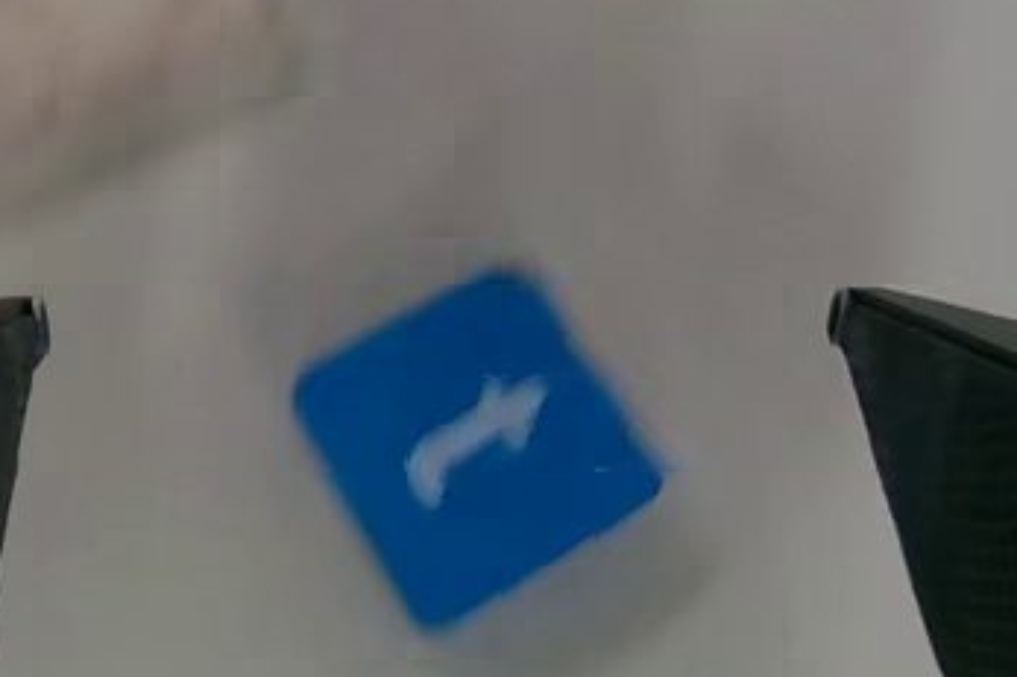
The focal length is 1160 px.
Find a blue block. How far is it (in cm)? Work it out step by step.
Location: (482, 455)
Edges: (402, 316), (546, 561)
Span in pixels = √((546 - 402)² + (561 - 316)²) = 284 px
Physical span ≈ 3.2 cm
Distance = focal length · physical span / span in pixels = 1160 · 3.2 / 284 = 13.1 cm
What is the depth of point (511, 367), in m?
0.13
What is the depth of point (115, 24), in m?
0.15
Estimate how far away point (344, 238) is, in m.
0.14
